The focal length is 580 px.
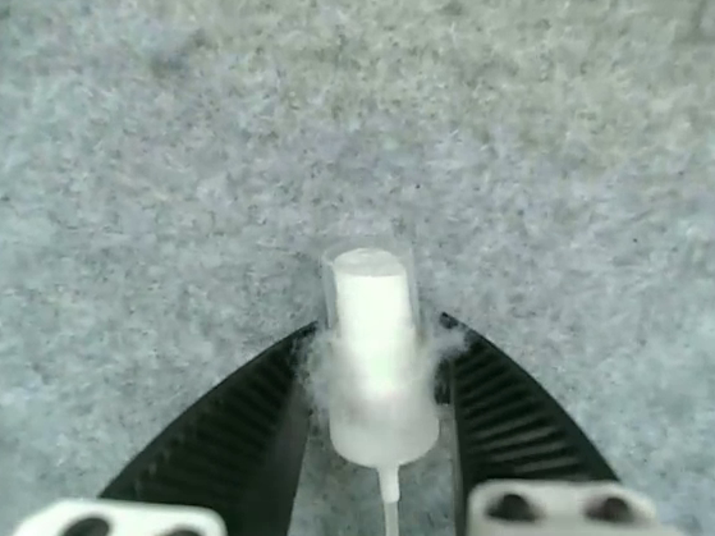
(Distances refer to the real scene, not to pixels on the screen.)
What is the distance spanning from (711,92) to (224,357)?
10.5 centimetres

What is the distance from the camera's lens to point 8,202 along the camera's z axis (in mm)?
109

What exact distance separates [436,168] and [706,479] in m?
0.099

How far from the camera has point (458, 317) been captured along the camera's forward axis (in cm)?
11.9

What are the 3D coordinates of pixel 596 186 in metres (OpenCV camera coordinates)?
(0.044, -0.015, 0.108)

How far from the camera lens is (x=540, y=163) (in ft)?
0.349

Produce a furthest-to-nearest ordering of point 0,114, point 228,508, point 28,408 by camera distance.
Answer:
point 28,408
point 0,114
point 228,508

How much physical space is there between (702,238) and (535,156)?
0.123 feet

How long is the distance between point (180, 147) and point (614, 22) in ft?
0.256

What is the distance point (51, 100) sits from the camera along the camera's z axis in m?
0.101

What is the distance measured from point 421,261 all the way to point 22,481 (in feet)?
0.354

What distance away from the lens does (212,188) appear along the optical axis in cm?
10.8

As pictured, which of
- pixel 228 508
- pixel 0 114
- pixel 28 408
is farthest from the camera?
pixel 28 408

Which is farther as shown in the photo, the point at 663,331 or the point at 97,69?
the point at 663,331

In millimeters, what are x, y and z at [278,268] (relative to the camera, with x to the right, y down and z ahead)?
(-16, 0, 115)

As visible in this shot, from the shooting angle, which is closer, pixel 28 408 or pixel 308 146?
pixel 308 146

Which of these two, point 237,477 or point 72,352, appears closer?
point 237,477

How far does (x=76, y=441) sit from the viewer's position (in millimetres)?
132

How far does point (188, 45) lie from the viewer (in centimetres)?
9.8

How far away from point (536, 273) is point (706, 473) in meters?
0.068

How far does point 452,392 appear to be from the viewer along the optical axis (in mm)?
106

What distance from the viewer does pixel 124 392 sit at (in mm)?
126

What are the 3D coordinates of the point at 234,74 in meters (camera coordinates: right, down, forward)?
(-0.021, -0.034, 0.100)
